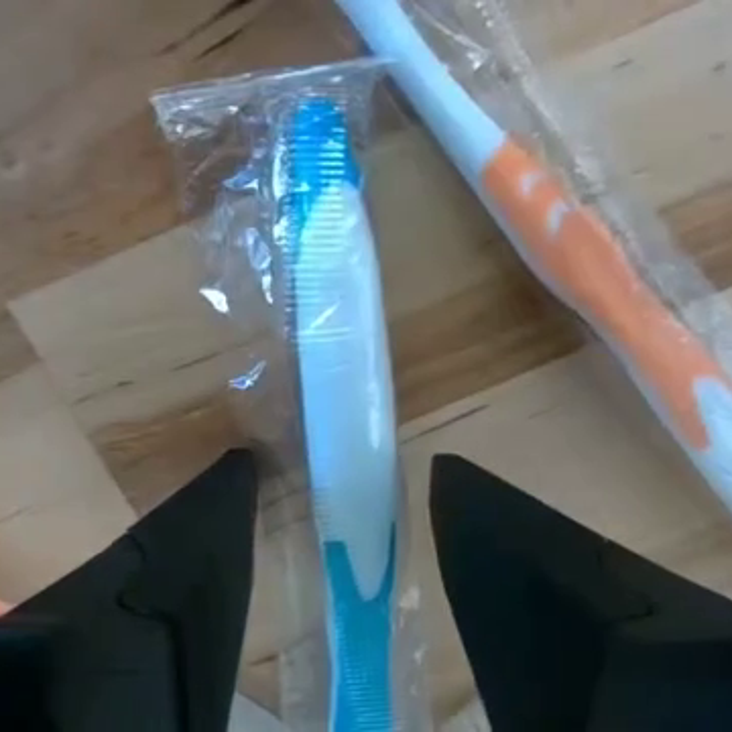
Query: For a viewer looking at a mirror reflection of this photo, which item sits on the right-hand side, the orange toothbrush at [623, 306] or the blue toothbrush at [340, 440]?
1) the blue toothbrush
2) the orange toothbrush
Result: 1)
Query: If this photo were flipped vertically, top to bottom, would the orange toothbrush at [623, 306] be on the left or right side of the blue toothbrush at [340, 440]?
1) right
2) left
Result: 1)
